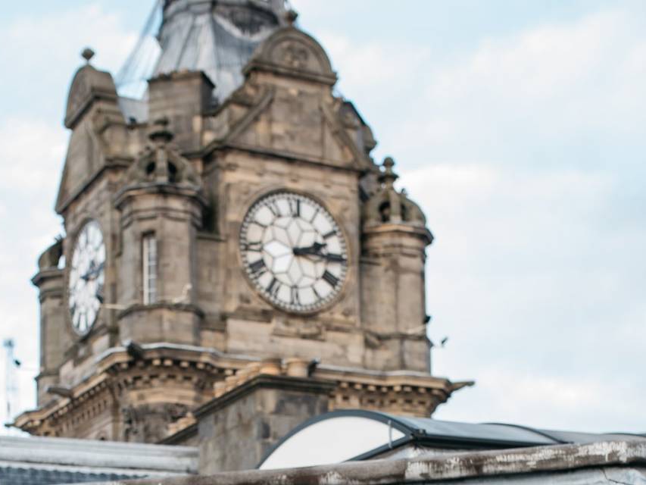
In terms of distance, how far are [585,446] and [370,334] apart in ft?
137

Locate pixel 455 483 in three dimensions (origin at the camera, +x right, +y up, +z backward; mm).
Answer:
(966, -1759, -15483)

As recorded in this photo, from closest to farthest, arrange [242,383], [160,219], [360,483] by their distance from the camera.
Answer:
[360,483] → [242,383] → [160,219]

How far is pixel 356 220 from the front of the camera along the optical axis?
189 ft

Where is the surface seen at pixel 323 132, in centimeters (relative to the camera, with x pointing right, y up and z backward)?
(2, 297, -5756)

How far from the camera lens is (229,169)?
184 feet

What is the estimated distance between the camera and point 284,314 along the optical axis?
2169 inches

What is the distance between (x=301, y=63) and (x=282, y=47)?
0.71 meters

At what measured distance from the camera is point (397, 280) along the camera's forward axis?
58.0 meters

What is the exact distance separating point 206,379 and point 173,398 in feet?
3.67

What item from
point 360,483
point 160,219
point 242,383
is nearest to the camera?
point 360,483

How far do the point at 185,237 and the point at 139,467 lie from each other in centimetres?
1805

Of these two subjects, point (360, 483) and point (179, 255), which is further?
point (179, 255)

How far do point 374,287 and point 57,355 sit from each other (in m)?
9.31

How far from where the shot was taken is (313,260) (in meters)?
55.7

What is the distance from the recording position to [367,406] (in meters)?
55.0

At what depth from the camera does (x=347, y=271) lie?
56.6 m

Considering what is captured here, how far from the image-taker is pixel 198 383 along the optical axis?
52.5 metres

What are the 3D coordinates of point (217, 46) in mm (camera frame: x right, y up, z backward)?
(-2973, 5529, -59919)

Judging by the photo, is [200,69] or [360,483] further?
[200,69]

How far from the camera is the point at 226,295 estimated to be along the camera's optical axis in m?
54.9

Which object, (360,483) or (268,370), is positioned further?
(268,370)

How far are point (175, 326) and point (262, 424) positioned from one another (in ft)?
60.4
